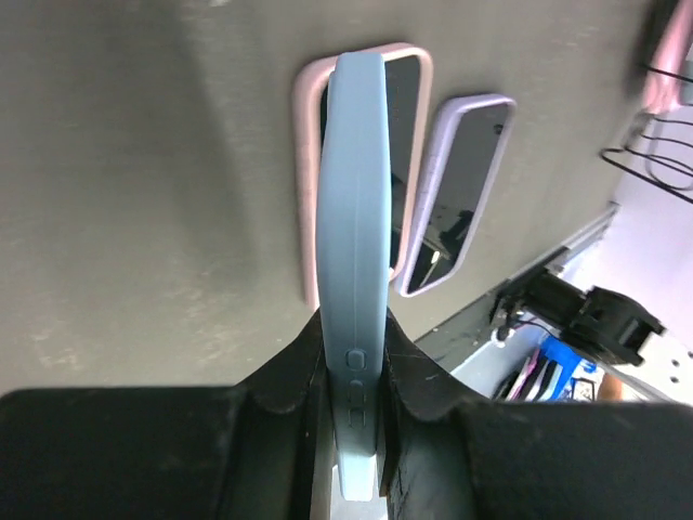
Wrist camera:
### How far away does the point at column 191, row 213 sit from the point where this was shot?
The depth is 17.5 centimetres.

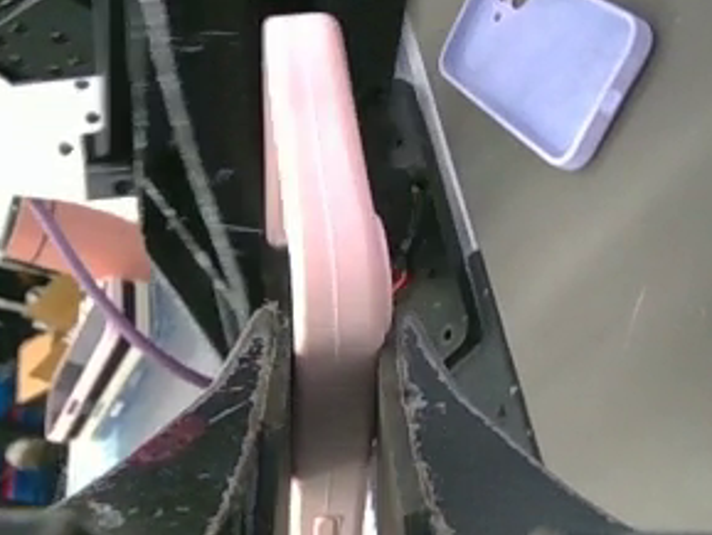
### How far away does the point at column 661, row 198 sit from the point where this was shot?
The depth is 39.3 centimetres.

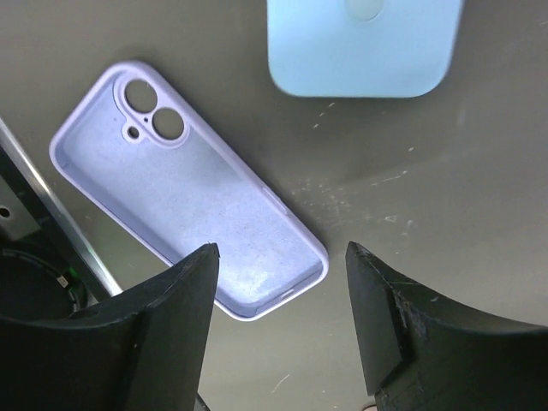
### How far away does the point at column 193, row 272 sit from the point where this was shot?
The depth is 10.8 centimetres.

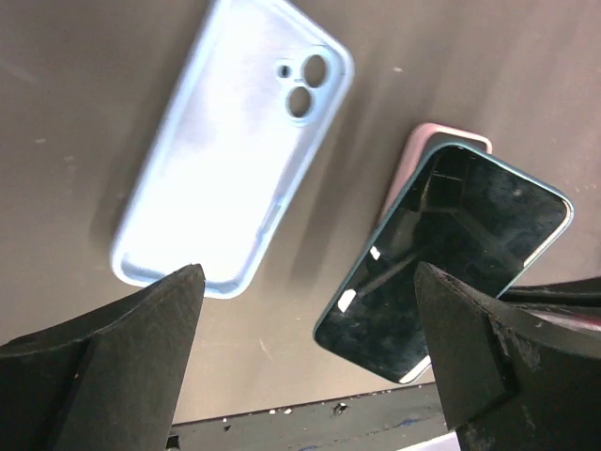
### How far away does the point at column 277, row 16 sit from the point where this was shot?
The depth is 17.1 centimetres.

